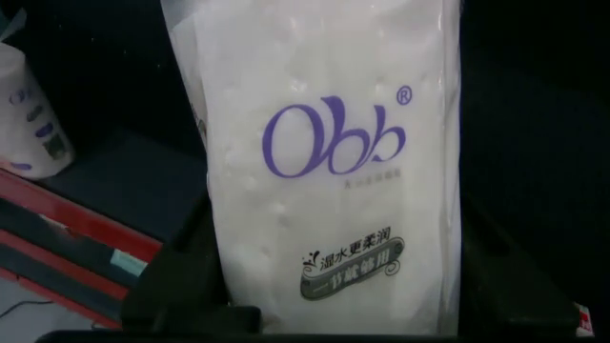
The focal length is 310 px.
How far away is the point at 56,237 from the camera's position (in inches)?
31.10

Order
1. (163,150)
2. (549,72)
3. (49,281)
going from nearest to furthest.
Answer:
(549,72) → (163,150) → (49,281)

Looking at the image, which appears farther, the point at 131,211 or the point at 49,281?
the point at 49,281

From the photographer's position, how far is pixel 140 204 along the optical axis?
43.3 centimetres

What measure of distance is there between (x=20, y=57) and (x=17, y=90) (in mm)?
36

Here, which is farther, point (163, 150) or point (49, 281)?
point (49, 281)

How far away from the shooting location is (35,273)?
42.13 inches

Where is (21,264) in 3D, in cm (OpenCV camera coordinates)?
(-92.1, 29.4, 106.1)

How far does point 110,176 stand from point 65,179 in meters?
0.058

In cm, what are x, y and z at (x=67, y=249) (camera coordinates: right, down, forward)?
(-56.8, 18.0, 77.9)

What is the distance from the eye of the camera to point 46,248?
778 mm

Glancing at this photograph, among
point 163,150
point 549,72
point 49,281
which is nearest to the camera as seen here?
point 549,72

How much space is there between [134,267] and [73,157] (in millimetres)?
395

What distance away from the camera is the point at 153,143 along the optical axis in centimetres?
48.9

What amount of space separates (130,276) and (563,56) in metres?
0.903

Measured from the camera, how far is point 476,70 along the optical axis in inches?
16.11

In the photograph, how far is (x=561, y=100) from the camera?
395 millimetres

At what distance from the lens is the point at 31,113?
369 millimetres

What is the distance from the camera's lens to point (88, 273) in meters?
0.764

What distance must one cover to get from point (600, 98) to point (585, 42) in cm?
7.7

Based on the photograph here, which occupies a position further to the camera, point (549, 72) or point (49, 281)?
point (49, 281)

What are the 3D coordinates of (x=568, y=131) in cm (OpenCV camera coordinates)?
(35.9, -6.0, 41.1)

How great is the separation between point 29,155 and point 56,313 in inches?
39.91
